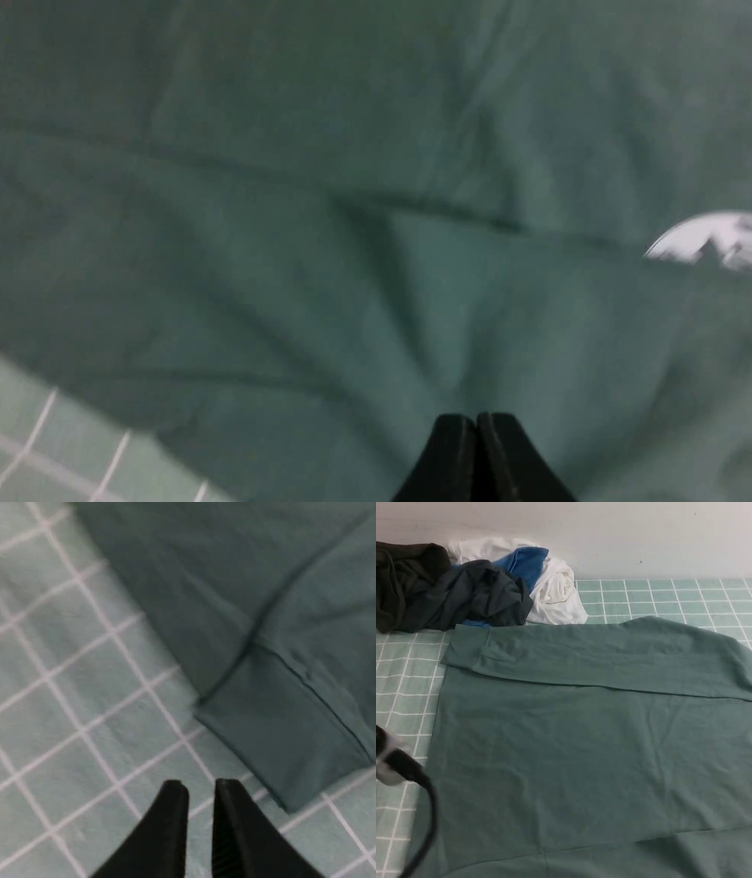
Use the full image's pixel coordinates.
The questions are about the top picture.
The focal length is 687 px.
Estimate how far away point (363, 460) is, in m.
0.310
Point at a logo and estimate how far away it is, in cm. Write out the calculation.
Position in the image: (741, 249)
Edge pixels: (740, 269), (749, 213)
Span in pixels = √((749 - 740)² + (269 - 213)²) = 57 px
True span ≈ 2.5 cm
Depth = focal length × true span / span in pixels = 687 × 2.5 / 57 = 30.1 cm
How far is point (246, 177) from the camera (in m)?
0.354
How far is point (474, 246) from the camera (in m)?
0.318
